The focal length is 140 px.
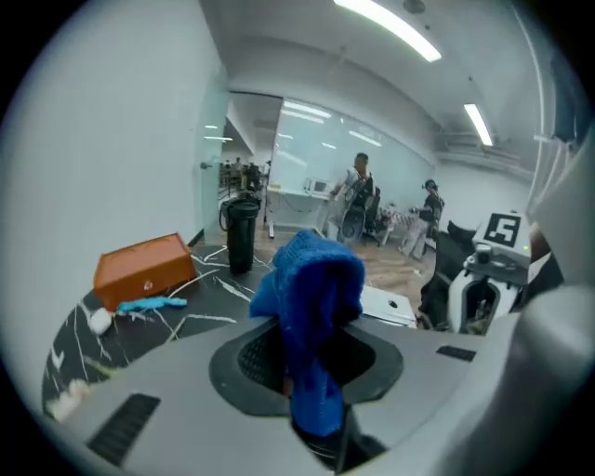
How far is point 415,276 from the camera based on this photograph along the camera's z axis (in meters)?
1.821

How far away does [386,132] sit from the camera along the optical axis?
85.96 inches

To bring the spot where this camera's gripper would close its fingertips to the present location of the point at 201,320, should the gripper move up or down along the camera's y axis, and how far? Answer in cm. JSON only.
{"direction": "down", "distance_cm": 10.7}

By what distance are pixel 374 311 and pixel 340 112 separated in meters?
3.089

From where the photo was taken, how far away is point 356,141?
7.424 ft

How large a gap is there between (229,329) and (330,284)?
67mm

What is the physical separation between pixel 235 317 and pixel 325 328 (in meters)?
0.250

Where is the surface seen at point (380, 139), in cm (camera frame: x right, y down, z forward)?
(165.0, -204.9, 227.2)

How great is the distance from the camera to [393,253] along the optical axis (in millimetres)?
2487

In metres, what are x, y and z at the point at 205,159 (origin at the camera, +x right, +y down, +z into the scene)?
(-1.296, -1.114, 1.567)

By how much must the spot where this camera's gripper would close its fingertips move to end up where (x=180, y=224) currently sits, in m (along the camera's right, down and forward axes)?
(-1.332, -0.225, 1.172)

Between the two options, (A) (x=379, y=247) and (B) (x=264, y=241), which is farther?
(A) (x=379, y=247)

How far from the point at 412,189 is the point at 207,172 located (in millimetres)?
4239

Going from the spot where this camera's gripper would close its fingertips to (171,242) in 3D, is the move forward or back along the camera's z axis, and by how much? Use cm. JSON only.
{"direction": "forward", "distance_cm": 20.4}

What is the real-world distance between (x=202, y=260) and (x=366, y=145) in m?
3.179

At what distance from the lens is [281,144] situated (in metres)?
2.124

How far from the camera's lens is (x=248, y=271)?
39.0 centimetres

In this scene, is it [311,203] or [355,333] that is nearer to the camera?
[355,333]

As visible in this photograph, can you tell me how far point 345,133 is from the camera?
7.140 feet

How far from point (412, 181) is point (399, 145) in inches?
36.75

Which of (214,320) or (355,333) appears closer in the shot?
(355,333)

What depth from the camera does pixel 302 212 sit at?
241.3 cm

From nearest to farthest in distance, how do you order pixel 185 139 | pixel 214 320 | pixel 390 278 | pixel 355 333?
pixel 355 333, pixel 214 320, pixel 185 139, pixel 390 278

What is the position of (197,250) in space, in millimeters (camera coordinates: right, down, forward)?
(-356, 37, 424)

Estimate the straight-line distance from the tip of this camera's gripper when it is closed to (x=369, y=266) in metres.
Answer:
2.118

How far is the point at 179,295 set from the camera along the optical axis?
0.841ft

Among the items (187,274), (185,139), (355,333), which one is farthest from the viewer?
(185,139)
